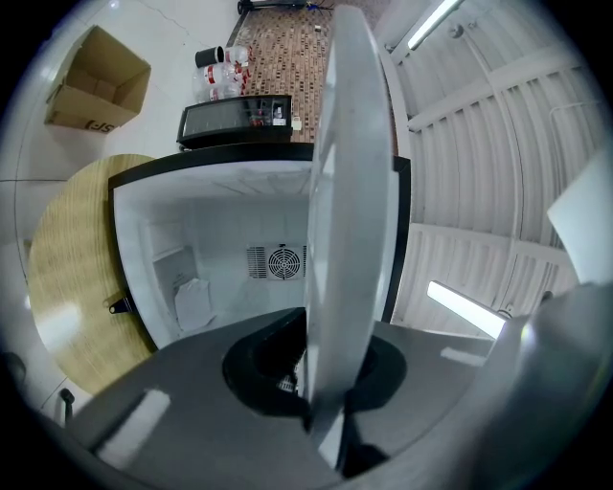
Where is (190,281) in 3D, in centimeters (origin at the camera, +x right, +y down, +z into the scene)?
(-24.3, 8.0, 24.6)

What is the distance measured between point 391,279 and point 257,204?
0.838 ft

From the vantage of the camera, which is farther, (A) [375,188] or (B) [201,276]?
(B) [201,276]

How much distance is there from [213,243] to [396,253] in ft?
1.057

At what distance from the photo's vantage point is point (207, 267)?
0.904 feet

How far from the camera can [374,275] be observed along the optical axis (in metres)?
0.046

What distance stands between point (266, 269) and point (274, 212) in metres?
0.119

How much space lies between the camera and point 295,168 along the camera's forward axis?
14.3 centimetres

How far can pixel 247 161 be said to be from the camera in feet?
0.389

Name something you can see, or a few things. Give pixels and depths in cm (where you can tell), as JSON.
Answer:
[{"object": "round wooden table", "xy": [67, 277]}, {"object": "shelf", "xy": [350, 211], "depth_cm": 4.6}]

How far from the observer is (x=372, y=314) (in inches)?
1.90

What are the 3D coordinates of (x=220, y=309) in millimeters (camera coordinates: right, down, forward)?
(-211, 162, 304)

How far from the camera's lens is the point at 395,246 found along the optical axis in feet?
0.528

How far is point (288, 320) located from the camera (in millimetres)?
85

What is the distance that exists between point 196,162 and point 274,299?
295 mm

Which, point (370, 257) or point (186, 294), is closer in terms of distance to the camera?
point (370, 257)

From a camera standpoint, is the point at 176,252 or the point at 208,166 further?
the point at 176,252

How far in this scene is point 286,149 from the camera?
4.73 inches
